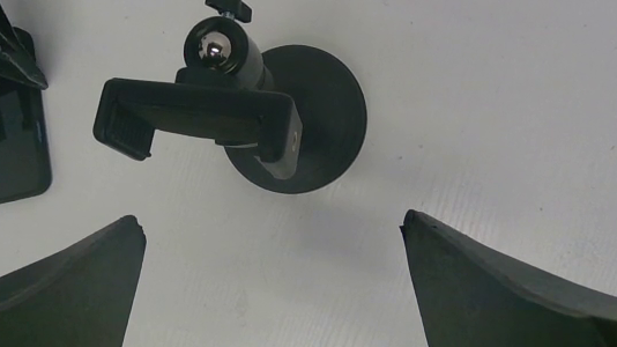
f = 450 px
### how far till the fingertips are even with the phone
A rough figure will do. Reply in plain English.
Around 18 centimeters forward.

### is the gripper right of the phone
yes

